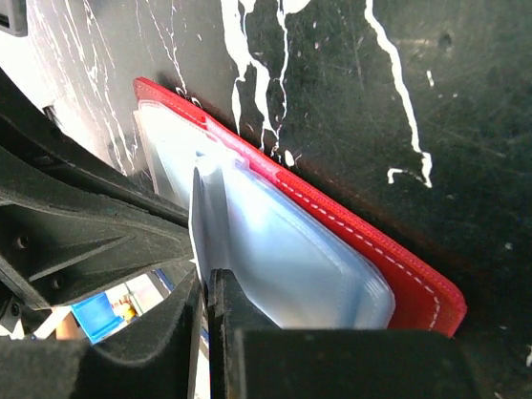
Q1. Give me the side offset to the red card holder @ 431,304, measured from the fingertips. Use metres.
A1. Centering the tool tip on the red card holder @ 431,304 calls for a sideways translation of 0.050 m to the right.

